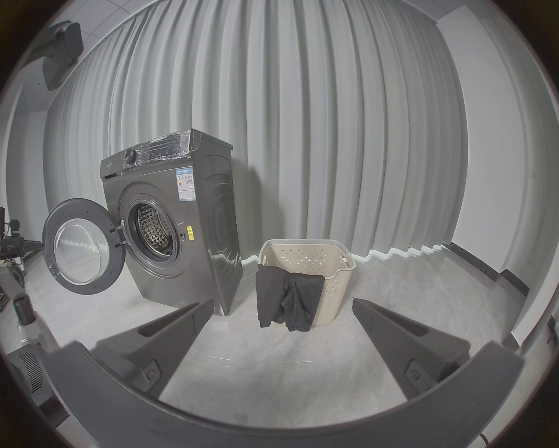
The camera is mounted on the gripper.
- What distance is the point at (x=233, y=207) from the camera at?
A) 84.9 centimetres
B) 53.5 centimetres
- A
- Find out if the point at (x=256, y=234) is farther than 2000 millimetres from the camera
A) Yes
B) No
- B
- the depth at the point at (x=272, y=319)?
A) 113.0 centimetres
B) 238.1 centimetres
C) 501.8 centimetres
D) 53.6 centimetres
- D
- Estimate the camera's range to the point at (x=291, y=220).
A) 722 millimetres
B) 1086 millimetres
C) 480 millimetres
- B
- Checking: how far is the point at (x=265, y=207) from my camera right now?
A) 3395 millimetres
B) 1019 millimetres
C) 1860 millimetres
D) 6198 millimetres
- B
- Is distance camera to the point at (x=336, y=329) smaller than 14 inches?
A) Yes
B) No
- B
